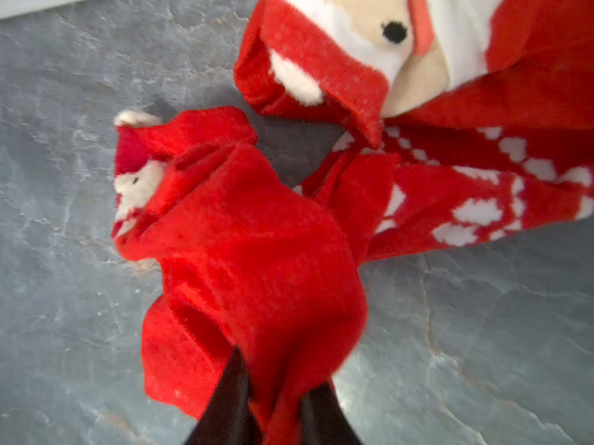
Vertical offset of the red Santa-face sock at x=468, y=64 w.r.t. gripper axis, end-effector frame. 8.4 cm up relative to the gripper axis.
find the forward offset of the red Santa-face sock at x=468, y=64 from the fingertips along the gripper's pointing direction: The red Santa-face sock at x=468, y=64 is 2.4 cm ahead.
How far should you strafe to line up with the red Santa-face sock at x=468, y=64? That's 5.7 cm right.
